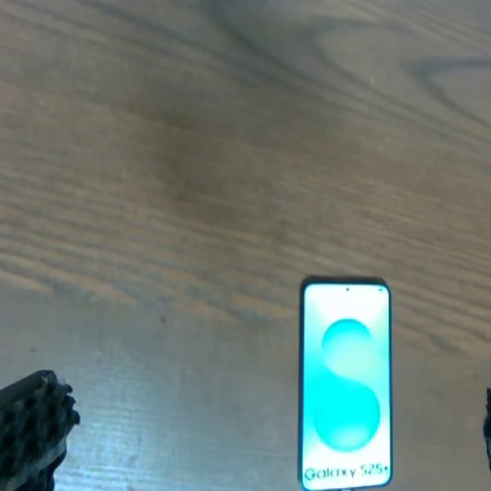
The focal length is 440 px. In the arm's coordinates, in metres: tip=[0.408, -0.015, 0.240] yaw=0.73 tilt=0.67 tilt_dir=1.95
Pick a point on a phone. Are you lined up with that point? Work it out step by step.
Phone: pixel (345, 383)
Spot straight below the gripper: (196, 343)
Error right in the picture ≈ 0.116 m
Error up in the picture ≈ -0.031 m
Picture right, in the arm's axes = (cos(yaw), sin(yaw)) = (cos(0.73), sin(0.73)) = (0.745, 0.667)
Picture up, in the arm's axes = (-sin(yaw), cos(yaw)) = (-0.667, 0.745)
Move = error right × picture right + error up × picture up = 0.116 × (0.745, 0.667) + (-0.031) × (-0.667, 0.745) = (0.107, 0.054) m
New position = tip + move = (0.408, -0.015) + (0.107, 0.054) = (0.515, 0.039) m
Distance to move = √(0.107² + 0.054²) = 0.120 m
Lined up (within 0.02 m)? 0.120 ≥ 0.02, so no
